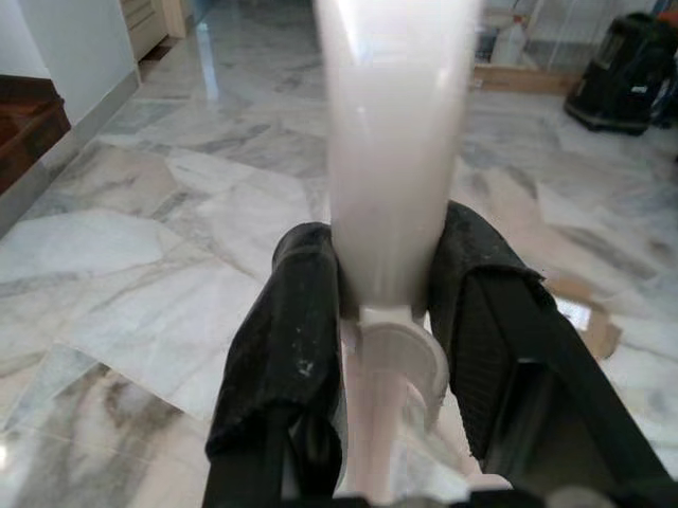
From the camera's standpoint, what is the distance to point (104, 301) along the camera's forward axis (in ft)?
3.382

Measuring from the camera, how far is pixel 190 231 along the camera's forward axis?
1226 millimetres

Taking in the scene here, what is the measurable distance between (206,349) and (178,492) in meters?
0.283

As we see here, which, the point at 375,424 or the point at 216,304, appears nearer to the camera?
the point at 375,424

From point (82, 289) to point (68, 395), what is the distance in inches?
11.34

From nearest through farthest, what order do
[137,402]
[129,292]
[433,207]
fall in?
1. [433,207]
2. [137,402]
3. [129,292]

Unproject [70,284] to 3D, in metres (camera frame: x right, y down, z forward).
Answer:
(-0.676, 0.090, 1.067)

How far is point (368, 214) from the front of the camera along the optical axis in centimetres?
7.2

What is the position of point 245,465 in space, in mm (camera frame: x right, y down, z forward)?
(-18, 41, 81)

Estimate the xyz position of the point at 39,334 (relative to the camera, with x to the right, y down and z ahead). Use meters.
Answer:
(-0.675, 0.194, 0.957)

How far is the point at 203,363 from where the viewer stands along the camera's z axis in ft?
3.008

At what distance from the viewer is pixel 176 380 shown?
888 mm

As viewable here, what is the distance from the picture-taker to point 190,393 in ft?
2.854

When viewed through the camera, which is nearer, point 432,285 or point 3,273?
point 432,285

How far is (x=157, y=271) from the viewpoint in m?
1.106

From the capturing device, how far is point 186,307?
3.362ft

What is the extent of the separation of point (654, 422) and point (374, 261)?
41.38 inches

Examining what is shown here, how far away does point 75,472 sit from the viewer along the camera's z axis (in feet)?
2.504

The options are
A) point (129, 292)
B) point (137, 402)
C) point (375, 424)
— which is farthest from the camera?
point (129, 292)

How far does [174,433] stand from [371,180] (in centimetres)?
88.9

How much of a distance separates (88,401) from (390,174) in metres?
0.988

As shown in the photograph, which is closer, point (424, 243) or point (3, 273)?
point (424, 243)

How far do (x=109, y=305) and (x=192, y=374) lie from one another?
0.298 m
